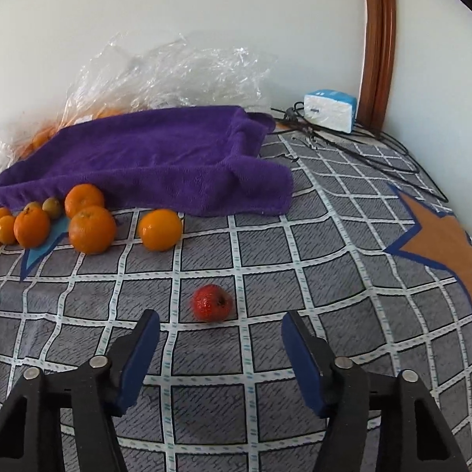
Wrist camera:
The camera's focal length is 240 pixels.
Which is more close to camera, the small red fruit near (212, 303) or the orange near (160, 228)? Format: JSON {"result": "small red fruit"}
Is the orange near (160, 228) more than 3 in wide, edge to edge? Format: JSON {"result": false}
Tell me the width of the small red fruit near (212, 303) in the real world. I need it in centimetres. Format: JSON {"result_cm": 2.4}
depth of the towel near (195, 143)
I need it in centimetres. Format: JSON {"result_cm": 29.4}
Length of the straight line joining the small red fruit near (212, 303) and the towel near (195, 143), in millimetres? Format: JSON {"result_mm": 237}
